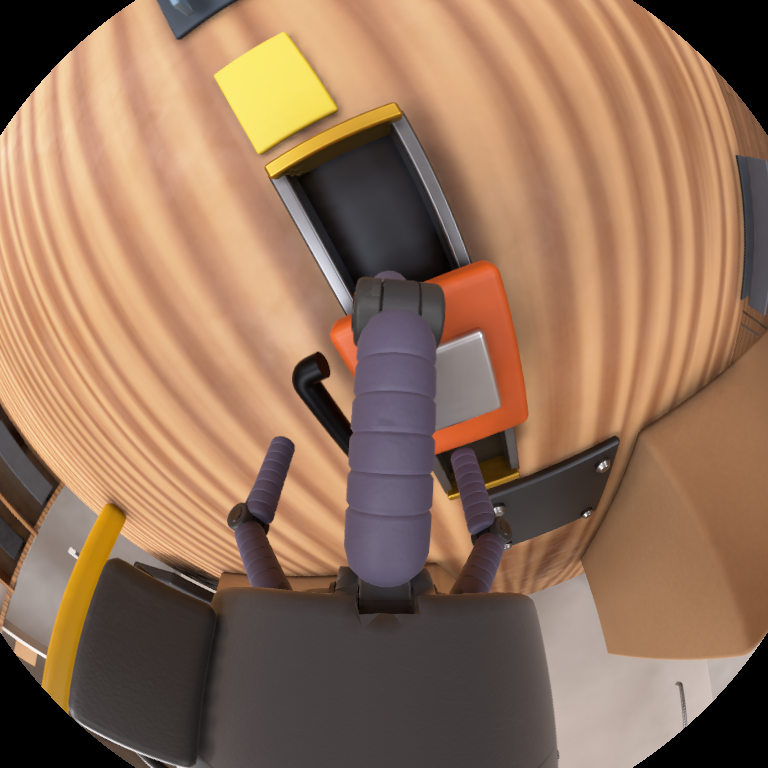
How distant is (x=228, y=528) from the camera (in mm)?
328

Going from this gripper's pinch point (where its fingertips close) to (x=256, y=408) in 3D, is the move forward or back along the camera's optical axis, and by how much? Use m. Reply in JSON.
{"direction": "forward", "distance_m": 0.064}

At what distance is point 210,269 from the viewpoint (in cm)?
13.5

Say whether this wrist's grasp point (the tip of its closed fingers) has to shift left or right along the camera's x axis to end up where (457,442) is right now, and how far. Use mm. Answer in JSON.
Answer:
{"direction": "right", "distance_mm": 43}

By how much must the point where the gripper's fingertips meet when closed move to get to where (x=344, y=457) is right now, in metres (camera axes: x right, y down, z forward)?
(-0.030, 0.050, 0.094)

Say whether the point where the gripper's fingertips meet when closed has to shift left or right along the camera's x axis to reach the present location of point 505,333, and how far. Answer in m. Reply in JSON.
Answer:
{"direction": "right", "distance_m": 0.054}

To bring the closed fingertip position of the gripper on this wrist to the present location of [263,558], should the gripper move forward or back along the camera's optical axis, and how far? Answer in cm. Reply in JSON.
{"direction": "back", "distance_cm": 5.1}

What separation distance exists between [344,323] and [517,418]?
0.328 ft

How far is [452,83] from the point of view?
7.8 centimetres

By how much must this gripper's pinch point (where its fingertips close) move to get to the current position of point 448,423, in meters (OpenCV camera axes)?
(0.034, 0.007, -0.001)

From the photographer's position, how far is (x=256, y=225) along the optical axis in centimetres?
12.3

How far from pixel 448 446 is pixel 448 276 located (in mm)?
88

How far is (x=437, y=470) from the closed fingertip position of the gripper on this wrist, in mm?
87

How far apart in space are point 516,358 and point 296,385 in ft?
0.320

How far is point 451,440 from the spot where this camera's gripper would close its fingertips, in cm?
4.4

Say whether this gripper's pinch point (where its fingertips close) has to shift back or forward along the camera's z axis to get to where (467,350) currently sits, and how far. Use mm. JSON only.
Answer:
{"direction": "back", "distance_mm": 23}

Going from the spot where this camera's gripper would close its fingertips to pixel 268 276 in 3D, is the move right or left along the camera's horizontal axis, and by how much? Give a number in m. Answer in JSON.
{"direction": "left", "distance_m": 0.063}

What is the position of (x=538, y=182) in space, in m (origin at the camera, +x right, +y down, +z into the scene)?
(0.086, -0.112, 0.107)

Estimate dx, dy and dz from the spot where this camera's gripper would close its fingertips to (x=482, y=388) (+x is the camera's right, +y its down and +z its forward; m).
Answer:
(0.047, -0.010, -0.013)

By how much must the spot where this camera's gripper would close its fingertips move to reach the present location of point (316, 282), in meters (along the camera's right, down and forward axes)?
(-0.035, -0.069, 0.014)
